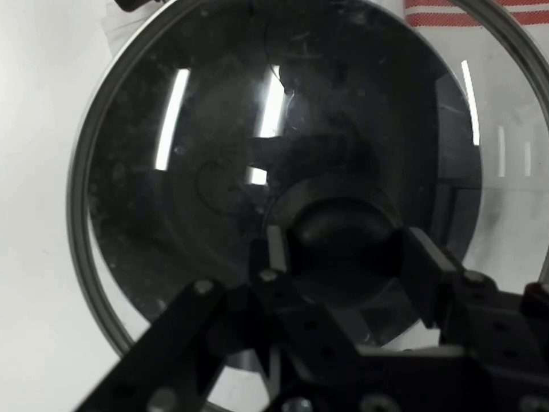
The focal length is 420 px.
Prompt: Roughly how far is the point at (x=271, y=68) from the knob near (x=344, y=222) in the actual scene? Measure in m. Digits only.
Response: 0.089

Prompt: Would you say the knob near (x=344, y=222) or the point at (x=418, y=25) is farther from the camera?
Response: point at (x=418, y=25)

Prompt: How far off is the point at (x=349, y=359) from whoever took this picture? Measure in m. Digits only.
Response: 0.087

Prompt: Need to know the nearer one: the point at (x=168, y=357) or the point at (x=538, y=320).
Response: point at (x=168, y=357)

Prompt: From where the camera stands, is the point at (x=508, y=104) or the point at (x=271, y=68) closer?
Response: point at (x=271, y=68)

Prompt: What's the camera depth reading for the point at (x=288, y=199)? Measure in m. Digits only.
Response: 0.176

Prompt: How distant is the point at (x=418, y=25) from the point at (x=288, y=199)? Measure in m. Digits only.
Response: 0.237

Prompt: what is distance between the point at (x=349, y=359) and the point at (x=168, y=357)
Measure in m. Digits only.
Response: 0.039

